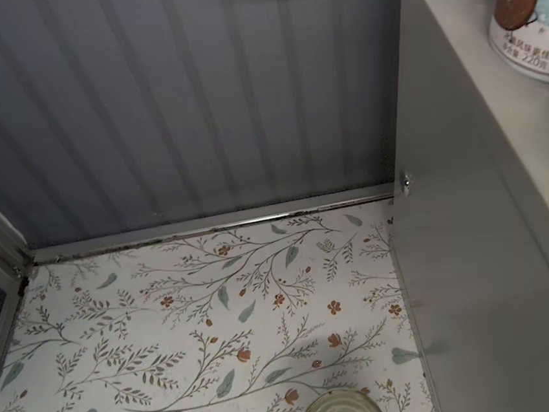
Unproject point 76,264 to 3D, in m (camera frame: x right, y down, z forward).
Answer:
(-0.261, 0.075, 0.649)

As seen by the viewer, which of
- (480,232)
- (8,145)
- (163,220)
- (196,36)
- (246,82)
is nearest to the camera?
(480,232)

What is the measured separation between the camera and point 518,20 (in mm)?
190

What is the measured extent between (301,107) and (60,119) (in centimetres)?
27.9

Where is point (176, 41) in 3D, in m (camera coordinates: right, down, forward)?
(-0.100, -0.164, 0.491)

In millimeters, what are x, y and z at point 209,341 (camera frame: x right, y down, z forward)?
(-71, 149, 537)

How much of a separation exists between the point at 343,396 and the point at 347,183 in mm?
353

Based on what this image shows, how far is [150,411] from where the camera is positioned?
1.647 feet

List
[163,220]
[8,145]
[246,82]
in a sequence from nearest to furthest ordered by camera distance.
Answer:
[246,82] < [8,145] < [163,220]

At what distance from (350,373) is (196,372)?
176mm

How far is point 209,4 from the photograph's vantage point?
46.3 cm

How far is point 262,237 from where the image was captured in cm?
61.8

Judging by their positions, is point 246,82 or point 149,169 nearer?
point 246,82

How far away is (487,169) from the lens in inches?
8.10

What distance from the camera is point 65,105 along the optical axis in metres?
0.539

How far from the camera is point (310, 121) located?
1.884 feet

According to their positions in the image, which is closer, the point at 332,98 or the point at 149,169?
the point at 332,98

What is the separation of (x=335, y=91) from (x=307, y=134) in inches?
2.78

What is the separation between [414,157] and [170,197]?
39.6 centimetres

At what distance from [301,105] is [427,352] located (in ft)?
1.033

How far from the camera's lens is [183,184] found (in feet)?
2.104

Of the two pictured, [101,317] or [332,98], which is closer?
[332,98]

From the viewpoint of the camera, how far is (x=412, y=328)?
0.489m
